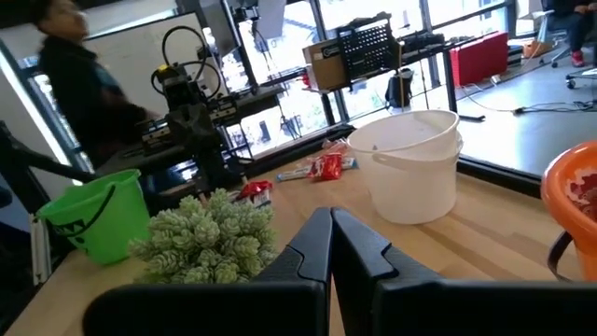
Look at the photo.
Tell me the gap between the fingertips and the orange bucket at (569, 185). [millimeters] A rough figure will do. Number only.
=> 176
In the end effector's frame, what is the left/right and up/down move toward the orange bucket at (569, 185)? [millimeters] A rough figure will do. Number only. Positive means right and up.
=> 157, -21
